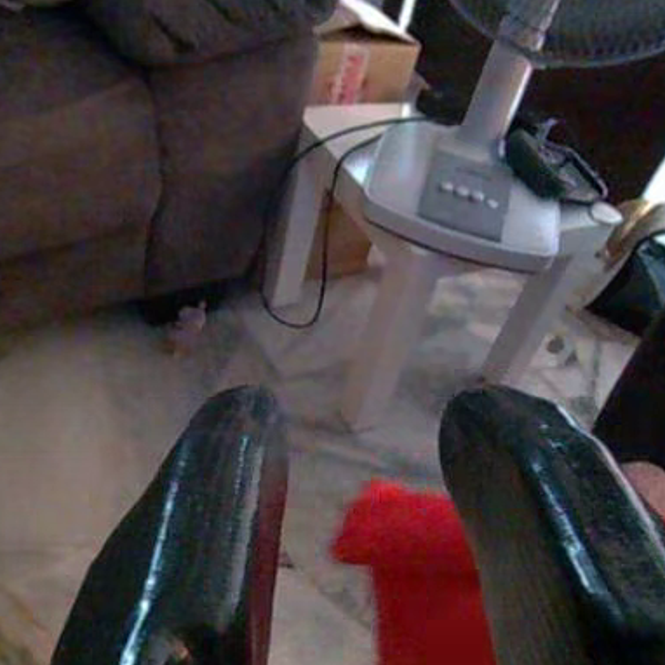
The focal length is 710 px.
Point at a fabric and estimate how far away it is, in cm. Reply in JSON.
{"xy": [173, 7], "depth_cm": 71.7}
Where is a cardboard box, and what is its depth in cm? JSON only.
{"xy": [368, 56], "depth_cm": 99.7}
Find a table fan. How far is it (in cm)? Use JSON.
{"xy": [444, 190], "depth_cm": 78.0}
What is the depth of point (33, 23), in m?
0.751
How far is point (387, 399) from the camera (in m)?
0.985
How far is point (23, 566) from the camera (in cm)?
78.0
